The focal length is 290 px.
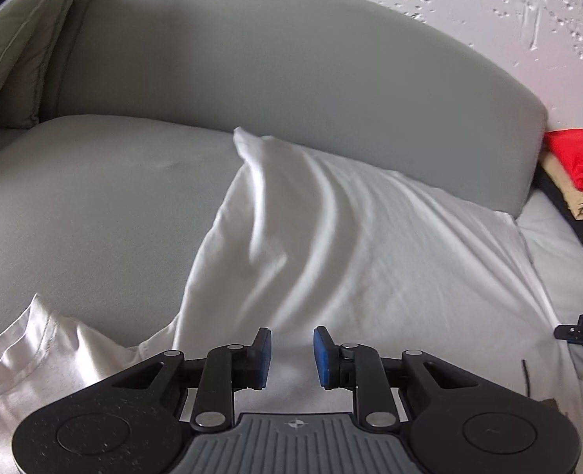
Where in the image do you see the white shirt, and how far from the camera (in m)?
[334,239], 0.239 m

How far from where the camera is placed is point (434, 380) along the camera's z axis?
6.9cm

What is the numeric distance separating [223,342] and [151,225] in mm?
109

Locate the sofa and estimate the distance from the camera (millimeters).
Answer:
(99, 207), 203 millimeters

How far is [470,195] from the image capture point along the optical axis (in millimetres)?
379

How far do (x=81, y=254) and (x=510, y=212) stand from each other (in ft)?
1.822

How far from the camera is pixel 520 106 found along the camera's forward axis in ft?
1.074

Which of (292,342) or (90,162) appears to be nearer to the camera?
(292,342)

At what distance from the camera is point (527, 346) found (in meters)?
0.196

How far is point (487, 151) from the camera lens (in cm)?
35.7

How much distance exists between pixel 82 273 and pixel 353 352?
17.3 centimetres

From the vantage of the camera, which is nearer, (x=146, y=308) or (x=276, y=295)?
(x=146, y=308)

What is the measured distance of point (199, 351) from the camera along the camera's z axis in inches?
5.60

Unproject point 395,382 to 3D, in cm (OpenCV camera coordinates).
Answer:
(3.4, 4.7, 8.3)

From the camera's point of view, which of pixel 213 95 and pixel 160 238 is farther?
pixel 213 95

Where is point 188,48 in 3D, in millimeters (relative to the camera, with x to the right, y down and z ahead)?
(-149, -277, 338)

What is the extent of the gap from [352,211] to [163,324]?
0.195m

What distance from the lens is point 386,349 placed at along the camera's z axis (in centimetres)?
17.0

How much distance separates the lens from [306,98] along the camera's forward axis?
0.357 metres
